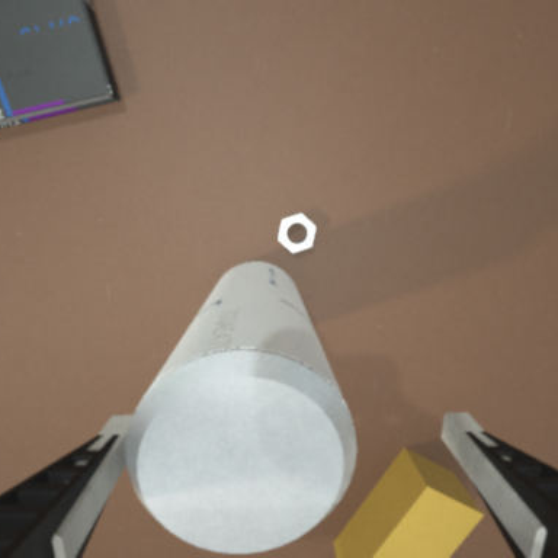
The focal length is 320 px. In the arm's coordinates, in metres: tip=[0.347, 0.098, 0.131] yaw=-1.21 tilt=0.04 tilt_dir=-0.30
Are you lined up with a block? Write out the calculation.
Block: pixel (410, 513)
Spot straight below the gripper: (276, 306)
Gap right in the picture ≈ 0.083 m
Gap up in the picture ≈ -0.125 m
Picture right, in the arm's axes = (cos(yaw), sin(yaw)) = (cos(-1.21), sin(-1.21)) = (0.353, -0.936)
Picture up, in the arm's axes = (-sin(yaw), cos(yaw)) = (0.936, 0.353)
Move = gap right * picture right + gap up * picture up = 0.083 * (0.353, -0.936) + (-0.125) * (0.936, 0.353) = (-0.088, -0.122) m
Target = tip + move = (0.347, 0.098) + (-0.088, -0.122) = (0.259, -0.024) m
Length of the move = sqrt((-0.088)^2 + (-0.122)^2) = 0.150 m
Lined up (within 0.02 m)? 0.150 >= 0.02, so no
